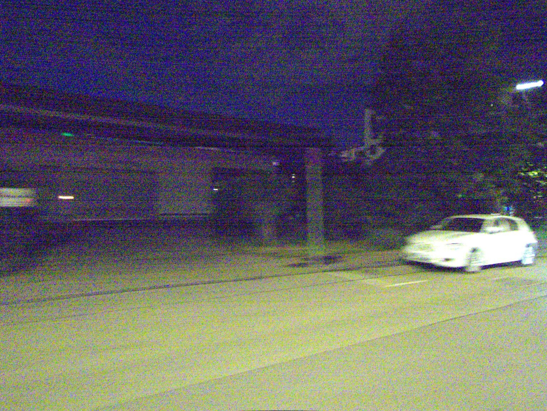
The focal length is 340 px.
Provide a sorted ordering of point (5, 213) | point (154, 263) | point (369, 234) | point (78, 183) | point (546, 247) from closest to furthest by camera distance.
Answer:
point (154, 263)
point (5, 213)
point (369, 234)
point (546, 247)
point (78, 183)

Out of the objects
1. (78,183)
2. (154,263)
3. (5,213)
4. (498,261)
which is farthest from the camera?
(78,183)

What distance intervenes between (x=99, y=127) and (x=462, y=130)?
662 inches

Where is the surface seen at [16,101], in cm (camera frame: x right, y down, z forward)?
(-941, -365, 1267)

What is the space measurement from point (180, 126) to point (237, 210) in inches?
215

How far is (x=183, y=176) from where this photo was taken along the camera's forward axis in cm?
1944

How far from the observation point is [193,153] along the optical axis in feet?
64.7

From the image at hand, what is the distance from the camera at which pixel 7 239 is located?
30.0 ft

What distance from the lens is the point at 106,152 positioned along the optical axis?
17533 mm

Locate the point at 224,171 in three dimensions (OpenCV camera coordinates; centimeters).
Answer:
(-303, -198, 2085)

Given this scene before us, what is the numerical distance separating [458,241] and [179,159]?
50.3ft

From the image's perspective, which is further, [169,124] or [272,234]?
[169,124]

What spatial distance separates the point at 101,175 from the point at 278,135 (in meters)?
9.47

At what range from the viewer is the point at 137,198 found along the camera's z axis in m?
18.7

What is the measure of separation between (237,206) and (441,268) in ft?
25.2

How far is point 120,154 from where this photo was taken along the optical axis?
58.5 ft

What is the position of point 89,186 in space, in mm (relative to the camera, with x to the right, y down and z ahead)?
(-9420, -952, 17562)

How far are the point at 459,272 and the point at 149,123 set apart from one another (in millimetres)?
13072

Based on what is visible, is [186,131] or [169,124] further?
[186,131]

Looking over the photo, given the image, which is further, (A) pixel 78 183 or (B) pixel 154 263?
(A) pixel 78 183

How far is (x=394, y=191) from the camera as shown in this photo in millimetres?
13254

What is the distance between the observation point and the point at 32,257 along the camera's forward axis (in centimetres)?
812

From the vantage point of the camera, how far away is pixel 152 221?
16.5 metres
